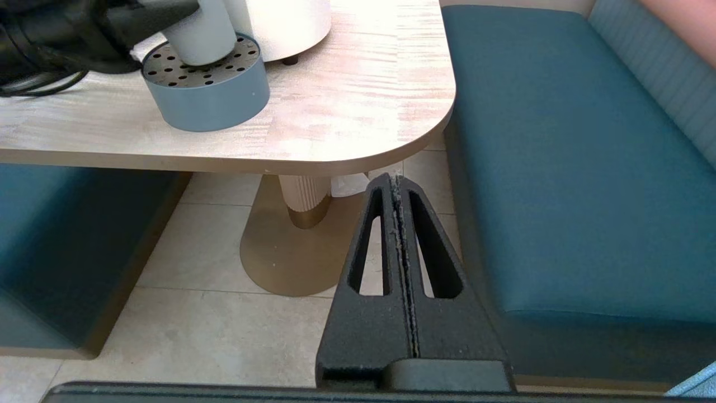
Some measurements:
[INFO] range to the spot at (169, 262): 1.110 meters
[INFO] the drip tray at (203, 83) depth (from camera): 0.343 meters
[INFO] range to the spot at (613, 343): 0.618 meters
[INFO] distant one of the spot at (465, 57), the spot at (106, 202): the spot at (465, 57)
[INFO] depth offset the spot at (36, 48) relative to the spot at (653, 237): -0.325 meters
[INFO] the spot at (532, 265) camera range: 0.596 meters
